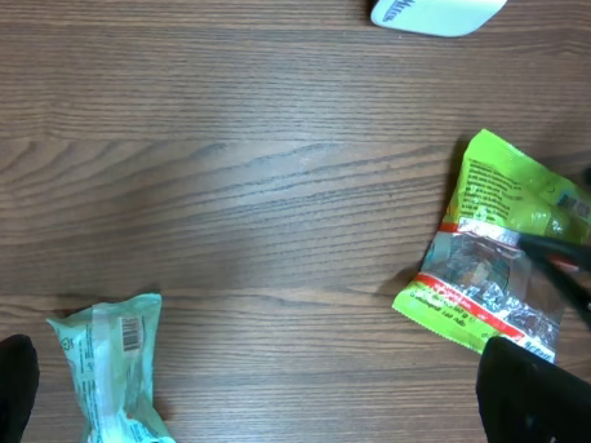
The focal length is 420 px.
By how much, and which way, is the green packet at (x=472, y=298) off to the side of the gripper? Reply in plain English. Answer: I'd say 17.0 cm to the right.
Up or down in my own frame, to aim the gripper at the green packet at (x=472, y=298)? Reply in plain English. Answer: Shift down.
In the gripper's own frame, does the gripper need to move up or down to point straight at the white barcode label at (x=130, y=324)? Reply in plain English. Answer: Shift down.
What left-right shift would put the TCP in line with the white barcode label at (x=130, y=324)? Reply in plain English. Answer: About 9.2 cm to the left.
